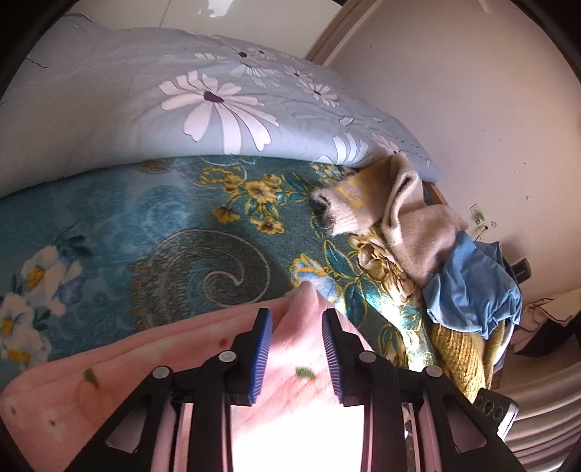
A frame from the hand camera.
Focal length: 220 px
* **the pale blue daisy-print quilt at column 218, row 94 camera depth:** 0.28 meters
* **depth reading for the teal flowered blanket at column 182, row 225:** 0.22 meters
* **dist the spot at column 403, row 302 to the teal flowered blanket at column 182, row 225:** 0.34 meters
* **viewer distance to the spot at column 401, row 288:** 0.34 meters
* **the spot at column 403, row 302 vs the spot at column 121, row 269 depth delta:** 0.16 meters
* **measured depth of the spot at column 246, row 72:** 0.39 meters
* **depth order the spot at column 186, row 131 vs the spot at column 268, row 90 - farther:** the spot at column 268, row 90
